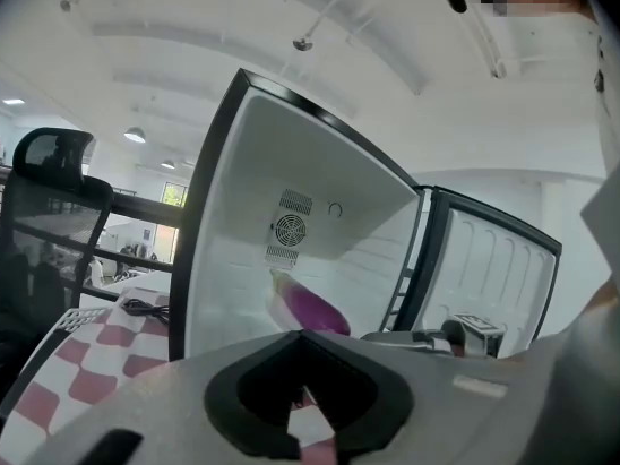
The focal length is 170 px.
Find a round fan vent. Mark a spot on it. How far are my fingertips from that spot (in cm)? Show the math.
Where the fingertips would meet: pixel (306, 329), depth ≈ 11.0 cm
Round fan vent: pixel (289, 229), depth ≈ 43.8 cm
Ahead = object depth - fingertip depth = 43.8 - 11.0 = 32.8 cm
Right of the fingertips ≈ -2.1 cm
Down from the fingertips ≈ -11.0 cm
Straight-line distance = sqrt(ahead^2 + right^2 + down^2) = sqrt(32.8^2 + (-2.1)^2 + (-11.0)^2) = 34.7 cm
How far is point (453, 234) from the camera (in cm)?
27.4
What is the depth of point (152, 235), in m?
3.819
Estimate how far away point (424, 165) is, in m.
1.684
